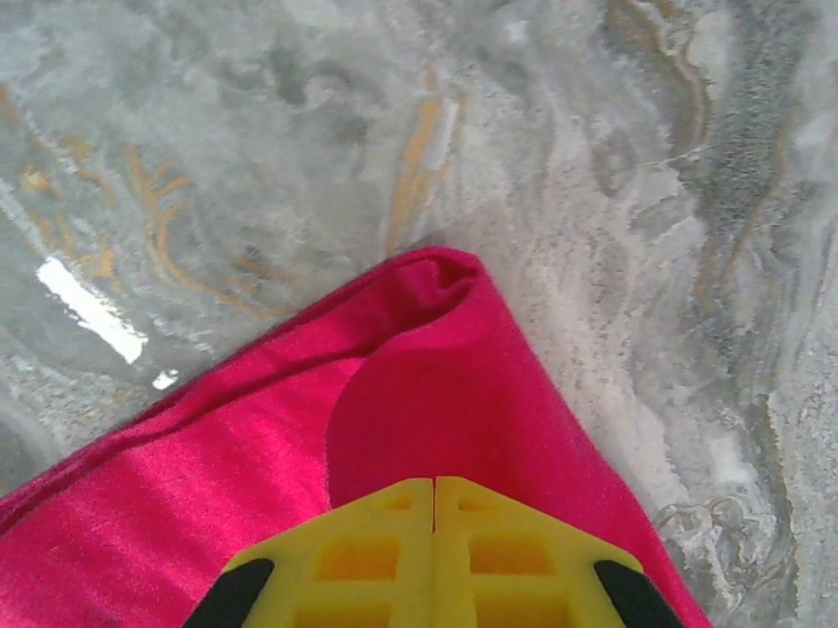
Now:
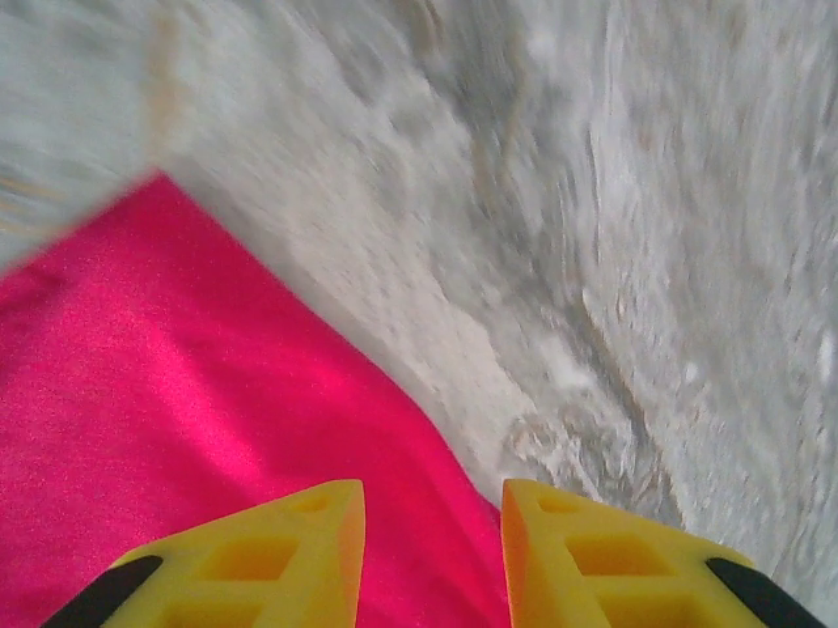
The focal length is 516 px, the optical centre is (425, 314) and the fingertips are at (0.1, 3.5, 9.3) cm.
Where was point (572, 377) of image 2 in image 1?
[733, 473]
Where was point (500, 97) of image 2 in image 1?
[750, 196]
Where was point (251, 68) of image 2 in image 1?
[505, 153]
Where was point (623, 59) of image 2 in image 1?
out of view
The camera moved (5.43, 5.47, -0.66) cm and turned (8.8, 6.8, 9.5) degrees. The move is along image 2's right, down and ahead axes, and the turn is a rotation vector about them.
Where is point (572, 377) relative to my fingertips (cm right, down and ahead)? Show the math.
Same point in image 1: (733, 473)
Lens distortion: small
Without the rotation = (733, 473) rotated by (-8.8, -6.8, -9.5) degrees = (696, 502)
Disparity in y = 502 - 377 = 125 px
Pixels from centre = 502 - 314 = 188 px
Depth = (focal length * move down - pixels from centre * move ahead) / disparity = (516 * 5.47 - 188 * (-0.66)) / 125 = (2822.52 - (-124.08)) / 125 = 2946.6 / 125 = 23.6 cm
Right of the camera = (x - centre x) * depth / focal length = (572 - 425) * 23.6 / 516 = 6.7 cm
Down from the camera = (y - centre y) * depth / focal length = (377 - 314) * 23.6 / 516 = 2.9 cm
From the fingertips = (right, down, depth) - fingertips = (6.7, 2.9, 23.6) - (0.1, 3.5, 9.3) = (6.6, -0.6, 14.3) cm
If I closed now, would that point be between the fingertips? no
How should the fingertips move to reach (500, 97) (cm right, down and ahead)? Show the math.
Same point in image 1: (750, 196)
Lens distortion: small
Without the rotation = (750, 196) rotated by (-8.8, -6.8, -9.5) degrees = (648, 239)
Disparity in x = 648 - 500 = 148 px
Pixels from centre = 648 - 425 = 223 px
Depth = (focal length * move right - pixels from centre * move ahead) / disparity = (516 * 5.43 - 223 * (-0.66)) / 148 = (2801.88 - (-147.18)) / 148 = 2949.06 / 148 = 19.9 cm
Right of the camera = (x - centre x) * depth / focal length = (500 - 425) * 19.9 / 516 = 2.9 cm
Down from the camera = (y - centre y) * depth / focal length = (97 - 314) * 19.9 / 516 = -8.4 cm
From the fingertips = (right, down, depth) - fingertips = (2.9, -8.4, 19.9) - (0.1, 3.5, 9.3) = (2.8, -11.9, 10.6) cm
If I closed now, would that point be between the fingertips? no
